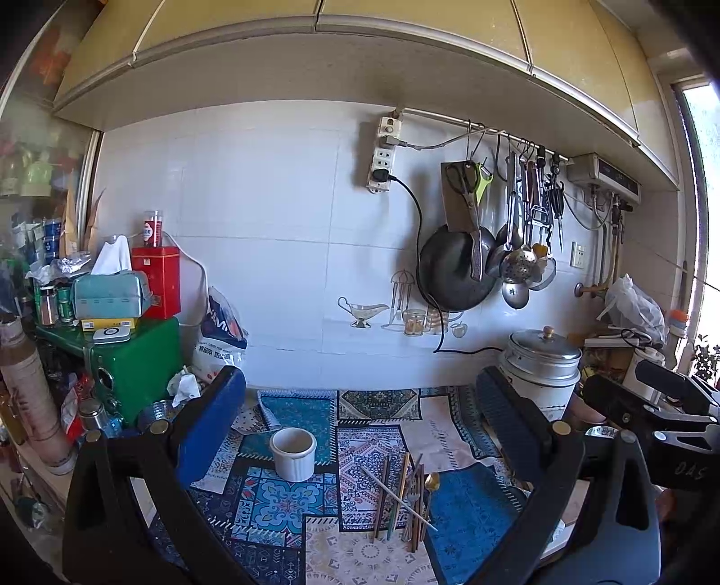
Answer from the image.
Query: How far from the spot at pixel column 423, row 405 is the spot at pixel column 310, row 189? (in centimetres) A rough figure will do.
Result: 68 cm
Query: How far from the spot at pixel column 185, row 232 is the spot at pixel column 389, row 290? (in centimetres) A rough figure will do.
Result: 58 cm
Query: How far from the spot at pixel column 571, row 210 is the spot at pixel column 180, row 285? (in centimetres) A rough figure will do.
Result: 124 cm
